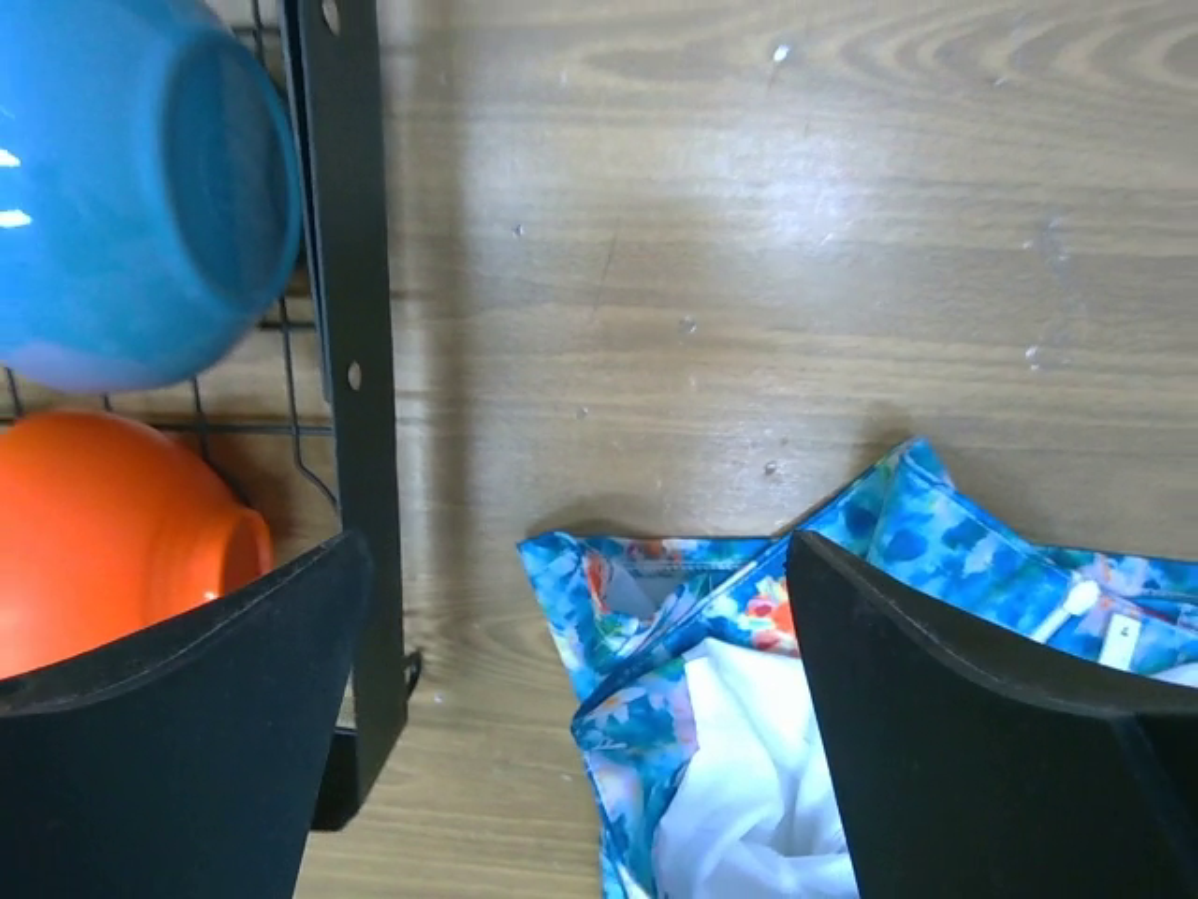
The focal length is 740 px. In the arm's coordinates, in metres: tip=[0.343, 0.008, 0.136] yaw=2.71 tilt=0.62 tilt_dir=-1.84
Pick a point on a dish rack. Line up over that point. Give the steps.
Dish rack: at (322, 338)
Spot straight below the gripper: (625, 422)
Offset right in the picture ≈ -0.078 m
Offset up in the picture ≈ 0.037 m
Picture right, in the arm's axes = (cos(yaw), sin(yaw)) = (cos(2.71), sin(2.71)) = (-0.908, 0.418)
Picture up, in the arm's axes = (-sin(yaw), cos(yaw)) = (-0.418, -0.908)
Move = offset right × picture right + offset up × picture up = -0.078 × (-0.908, 0.418) + 0.037 × (-0.418, -0.908) = (0.055, -0.066) m
Target = tip + move = (0.343, 0.008) + (0.055, -0.066) = (0.398, -0.058) m
Distance to move = √(0.055² + (-0.066)²) = 0.086 m
Lined up before the move (within 0.02 m)? 0.086 ≥ 0.02, so no
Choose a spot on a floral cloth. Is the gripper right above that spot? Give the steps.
Floral cloth: at (629, 604)
Spot straight below the gripper: (625, 422)
Offset right in the picture ≈ 0.004 m
Offset up in the picture ≈ -0.055 m
Picture right, in the arm's axes = (cos(yaw), sin(yaw)) = (cos(2.71), sin(2.71)) = (-0.908, 0.418)
Picture up, in the arm's axes = (-sin(yaw), cos(yaw)) = (-0.418, -0.908)
Move = offset right × picture right + offset up × picture up = 0.004 × (-0.908, 0.418) + (-0.055) × (-0.418, -0.908) = (0.019, 0.052) m
Target = tip + move = (0.343, 0.008) + (0.019, 0.052) = (0.362, 0.060) m
Distance to move = √(0.019² + 0.052²) = 0.055 m
Lined up (within 0.02 m)? 0.055 ≥ 0.02, so no
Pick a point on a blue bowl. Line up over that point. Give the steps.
Blue bowl: at (152, 205)
Spot straight below the gripper: (625, 422)
Offset right in the picture ≈ -0.096 m
Offset up in the picture ≈ 0.070 m
Picture right, in the arm's axes = (cos(yaw), sin(yaw)) = (cos(2.71), sin(2.71)) = (-0.908, 0.418)
Picture up, in the arm's axes = (-sin(yaw), cos(yaw)) = (-0.418, -0.908)
Move = offset right × picture right + offset up × picture up = -0.096 × (-0.908, 0.418) + 0.070 × (-0.418, -0.908) = (0.058, -0.104) m
Target = tip + move = (0.343, 0.008) + (0.058, -0.104) = (0.401, -0.096) m
Distance to move = √(0.058² + (-0.104)²) = 0.119 m
Lined up before the move (within 0.02 m)? 0.119 ≥ 0.02, so no
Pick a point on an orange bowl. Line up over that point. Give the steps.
Orange bowl: at (122, 532)
Spot straight below the gripper: (625, 422)
Offset right in the picture ≈ -0.134 m
Offset up in the picture ≈ -0.015 m
Picture right, in the arm's axes = (cos(yaw), sin(yaw)) = (cos(2.71), sin(2.71)) = (-0.908, 0.418)
Picture up, in the arm's axes = (-sin(yaw), cos(yaw)) = (-0.418, -0.908)
Move = offset right × picture right + offset up × picture up = -0.134 × (-0.908, 0.418) + (-0.015) × (-0.418, -0.908) = (0.128, -0.042) m
Target = tip + move = (0.343, 0.008) + (0.128, -0.042) = (0.471, -0.034) m
Distance to move = √(0.128² + (-0.042)²) = 0.135 m
Lined up before the move (within 0.02 m)? 0.135 ≥ 0.02, so no
